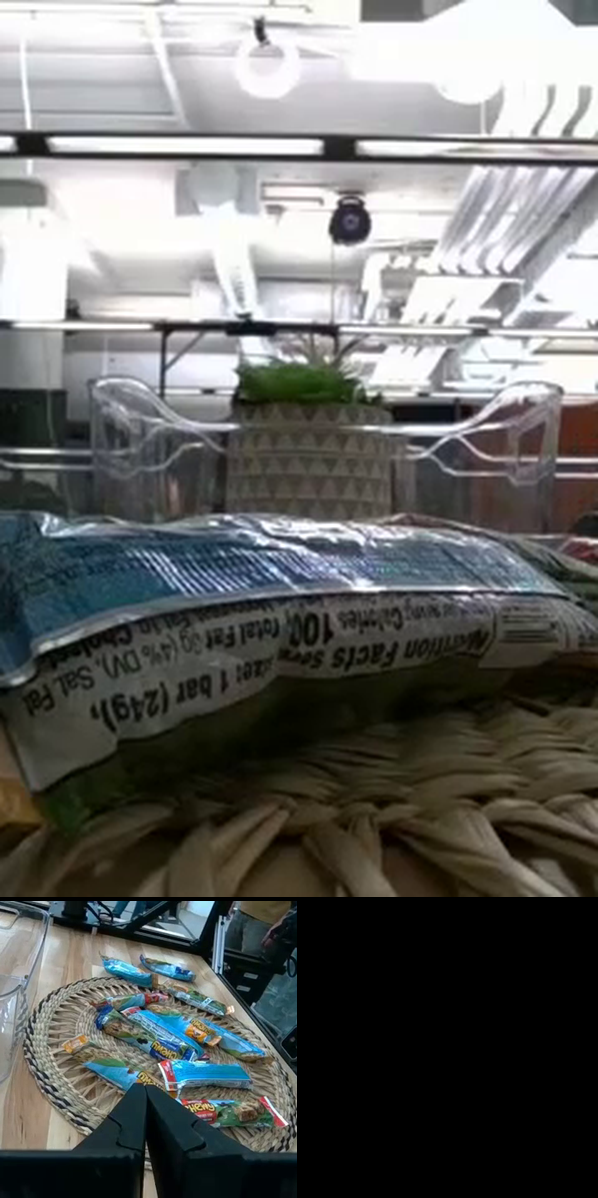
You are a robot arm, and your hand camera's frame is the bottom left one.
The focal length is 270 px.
Distance from the round wicker tray at x=57, y=1099 to point x=271, y=956 (inches)?
Answer:
Roughly 36.5 in.
does the round wicker tray at x=57, y=1099 sit closer to the lens than point x=205, y=1024 does
Answer:
Yes.
What's the camera's distance to point x=271, y=956 (inches)?
Answer:
Roughly 36.9 in.
How far away from the viewer does point x=7, y=1073 sit (inches)?
Answer:
Roughly 10.2 in.
Any idea how far point x=84, y=914 is from point x=148, y=1025 (inches)?
Answer:
Roughly 19.2 in.
Tell me the distance between the camera and point x=148, y=1025. Answer in inches.
Answer:
Roughly 12.8 in.
Report the depth value at point x=84, y=914. Answer in inches.
Answer:
Roughly 26.1 in.
Point x=135, y=1073 nearer to the lens than point x=237, y=1046?
Answer:
Yes.
